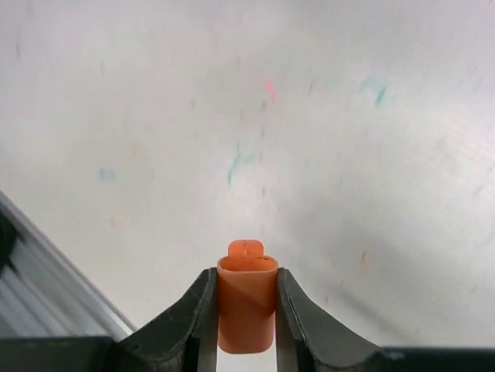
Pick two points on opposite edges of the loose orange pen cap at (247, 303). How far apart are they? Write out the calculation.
Real size ≈ 4.4 cm
Opposite edges: (247, 240), (247, 353)
Size in the image = 353 - 240 = 113 px
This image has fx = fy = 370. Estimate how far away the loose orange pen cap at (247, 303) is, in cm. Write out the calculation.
Depth = focal length * real size / size in the image = 370 * 4.4 / 113 = 14.4 cm
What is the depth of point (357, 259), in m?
0.209
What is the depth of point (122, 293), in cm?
27.9
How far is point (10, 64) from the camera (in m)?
0.312
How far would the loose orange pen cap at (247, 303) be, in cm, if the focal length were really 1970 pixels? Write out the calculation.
Depth = focal length * real size / size in the image = 1970 * 4.4 / 113 = 76.7 cm
